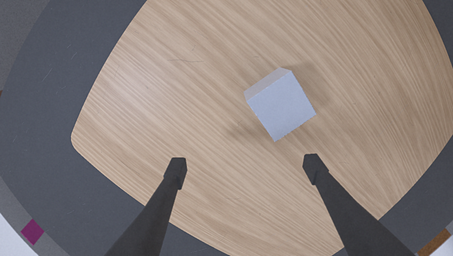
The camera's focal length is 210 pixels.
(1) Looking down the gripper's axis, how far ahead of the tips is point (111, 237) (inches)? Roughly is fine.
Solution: 2 in
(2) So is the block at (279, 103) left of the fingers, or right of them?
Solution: right
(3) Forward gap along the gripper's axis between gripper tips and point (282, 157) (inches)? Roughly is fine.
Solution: 2 in
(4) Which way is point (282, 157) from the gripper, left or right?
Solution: right
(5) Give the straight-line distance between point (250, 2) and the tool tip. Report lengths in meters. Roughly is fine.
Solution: 0.13 m
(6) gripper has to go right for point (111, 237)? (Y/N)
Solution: N
